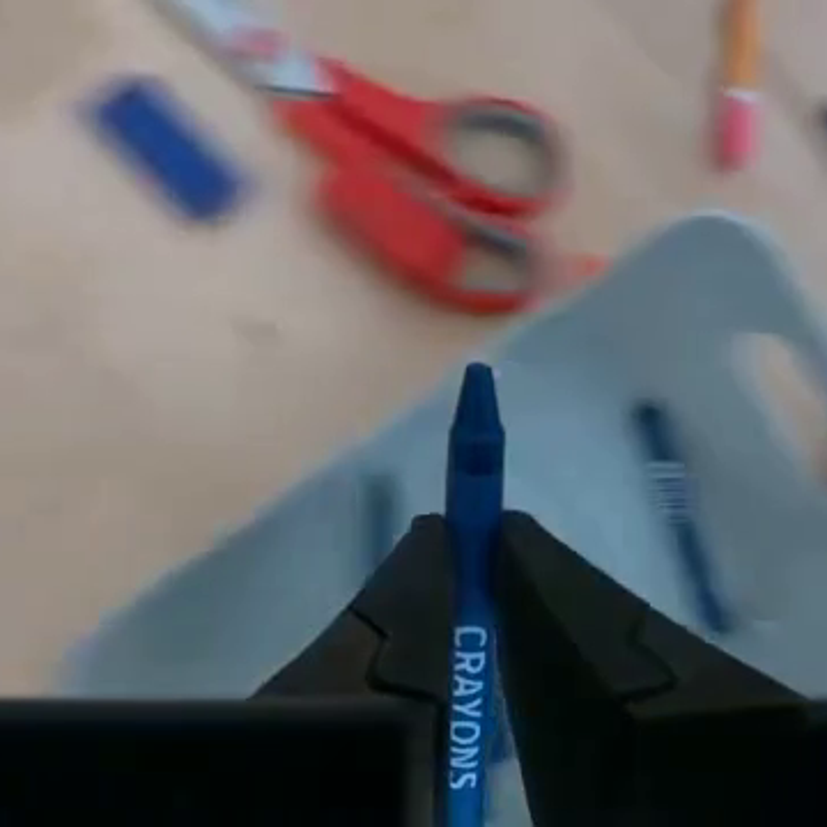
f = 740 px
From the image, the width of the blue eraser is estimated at 2.4 cm.
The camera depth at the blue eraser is 22.7 cm.
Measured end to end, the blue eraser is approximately 5.3 cm.
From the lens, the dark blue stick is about 26.2 cm away.
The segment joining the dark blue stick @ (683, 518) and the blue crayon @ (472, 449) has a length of 19.0 cm.
